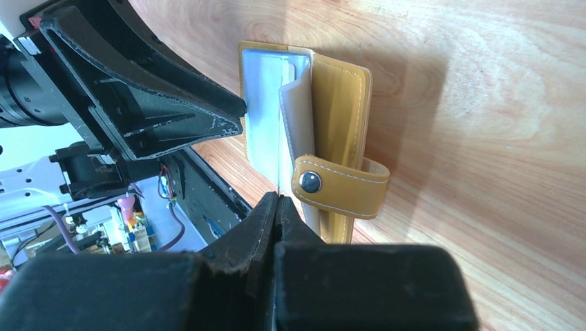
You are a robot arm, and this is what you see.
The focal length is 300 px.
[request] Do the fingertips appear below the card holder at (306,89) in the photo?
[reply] Yes.
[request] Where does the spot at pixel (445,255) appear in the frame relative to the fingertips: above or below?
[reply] The spot at pixel (445,255) appears below the fingertips in the frame.
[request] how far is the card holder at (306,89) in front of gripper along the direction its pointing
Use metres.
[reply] Estimated 0.047 metres.
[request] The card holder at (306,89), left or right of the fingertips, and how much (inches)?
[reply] 0.6 inches right to line up with the card holder at (306,89).
